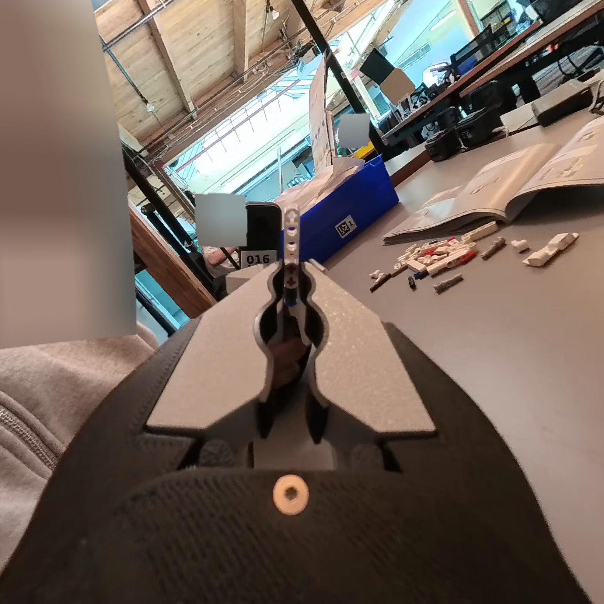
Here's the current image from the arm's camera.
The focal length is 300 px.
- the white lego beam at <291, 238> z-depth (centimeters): 14.3
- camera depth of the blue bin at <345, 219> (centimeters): 59.3
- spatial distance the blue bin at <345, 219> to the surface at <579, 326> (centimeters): 47.1
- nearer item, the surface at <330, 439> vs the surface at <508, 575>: surface at <508, 575>
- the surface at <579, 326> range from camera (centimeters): 16.3
